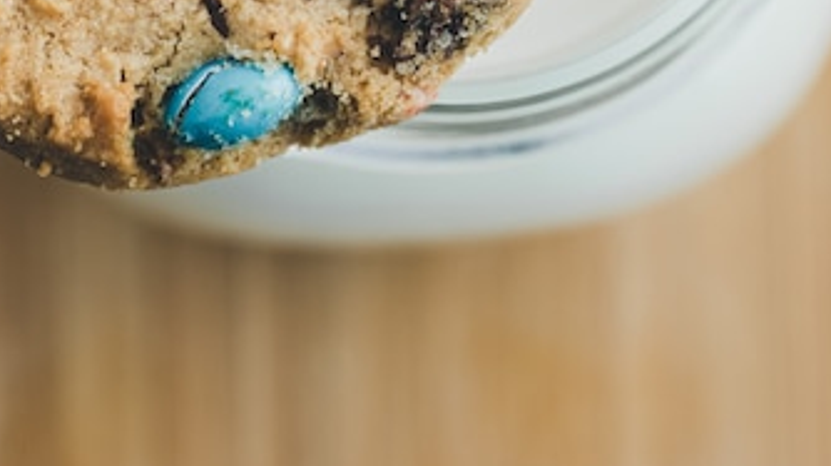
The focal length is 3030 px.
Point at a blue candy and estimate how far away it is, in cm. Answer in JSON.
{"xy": [232, 103], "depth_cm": 27.4}
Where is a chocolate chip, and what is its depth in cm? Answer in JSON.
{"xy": [429, 21], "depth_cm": 27.9}
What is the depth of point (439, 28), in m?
0.279
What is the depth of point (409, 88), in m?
0.280
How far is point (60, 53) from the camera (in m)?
0.278
